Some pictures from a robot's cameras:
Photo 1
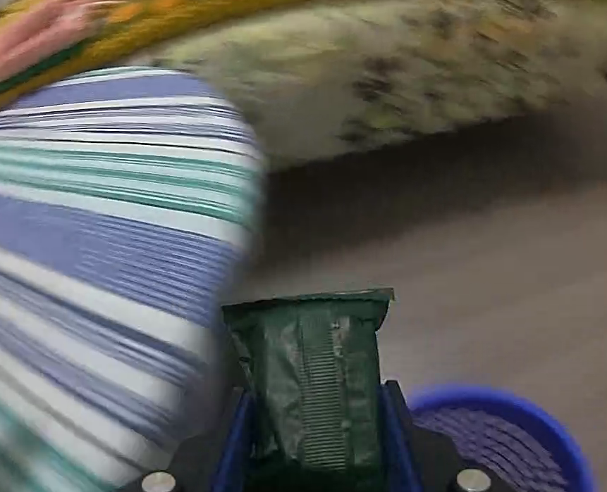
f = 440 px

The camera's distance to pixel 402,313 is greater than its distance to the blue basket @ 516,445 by 338 millimeters.
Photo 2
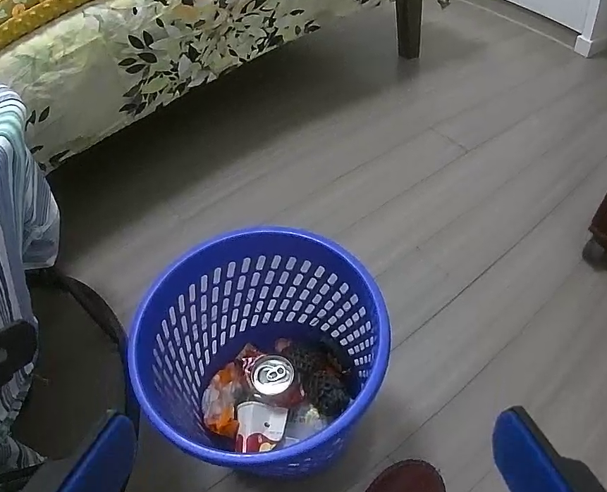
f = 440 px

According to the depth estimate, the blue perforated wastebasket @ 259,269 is 521 millimeters from the camera.
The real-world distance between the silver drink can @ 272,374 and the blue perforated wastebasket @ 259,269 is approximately 132 millimeters.
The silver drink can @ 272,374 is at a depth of 524 millimeters.
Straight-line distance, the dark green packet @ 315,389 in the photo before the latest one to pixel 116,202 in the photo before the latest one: 236 millimeters.
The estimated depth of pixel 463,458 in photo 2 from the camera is 531 millimeters.
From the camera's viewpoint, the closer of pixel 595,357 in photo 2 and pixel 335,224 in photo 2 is pixel 595,357 in photo 2.
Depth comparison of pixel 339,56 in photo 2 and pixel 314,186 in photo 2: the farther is pixel 339,56 in photo 2.
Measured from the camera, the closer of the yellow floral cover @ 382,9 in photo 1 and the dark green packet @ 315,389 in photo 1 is the dark green packet.
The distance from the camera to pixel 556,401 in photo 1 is 574 millimeters.
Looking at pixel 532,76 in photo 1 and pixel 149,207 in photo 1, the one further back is pixel 532,76 in photo 1.
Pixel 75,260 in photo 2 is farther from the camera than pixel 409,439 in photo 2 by 264 millimeters.
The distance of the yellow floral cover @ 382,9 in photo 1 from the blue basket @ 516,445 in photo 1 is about 613 millimeters.
